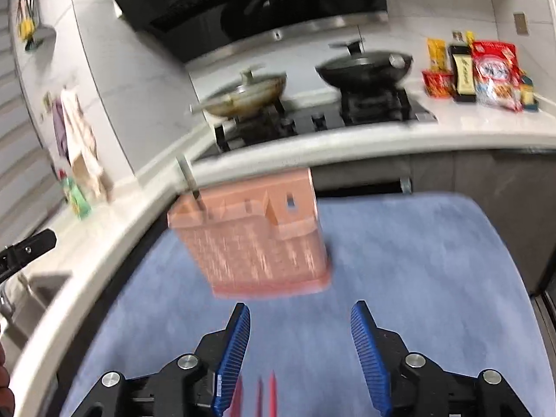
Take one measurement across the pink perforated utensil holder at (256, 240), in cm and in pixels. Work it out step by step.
Physical span ≈ 16.1 cm
Edge pixels: (236, 182), (259, 296)
Span in the image = √((259 - 236)² + (296 - 182)²) = 116 px
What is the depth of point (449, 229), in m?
0.39
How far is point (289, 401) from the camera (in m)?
0.25
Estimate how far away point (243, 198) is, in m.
0.35
